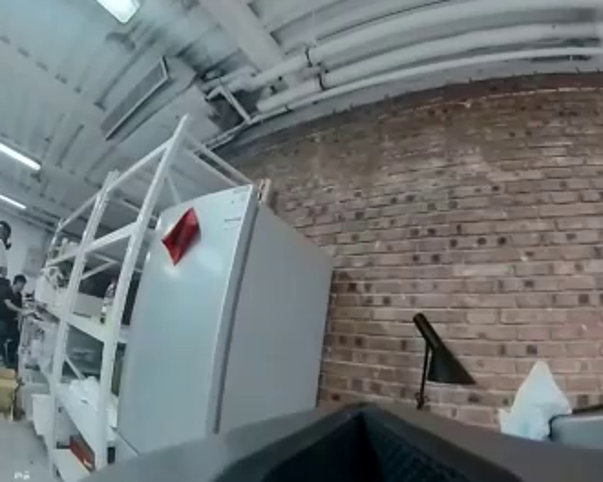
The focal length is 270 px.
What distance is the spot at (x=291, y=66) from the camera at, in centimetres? ~142.4 centimetres
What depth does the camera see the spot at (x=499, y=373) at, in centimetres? ~69.7 centimetres
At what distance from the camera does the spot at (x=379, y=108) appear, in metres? ~1.523 metres
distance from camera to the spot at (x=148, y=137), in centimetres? ~232.4 centimetres
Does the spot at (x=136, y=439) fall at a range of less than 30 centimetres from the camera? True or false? false
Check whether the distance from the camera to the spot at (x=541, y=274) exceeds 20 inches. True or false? true
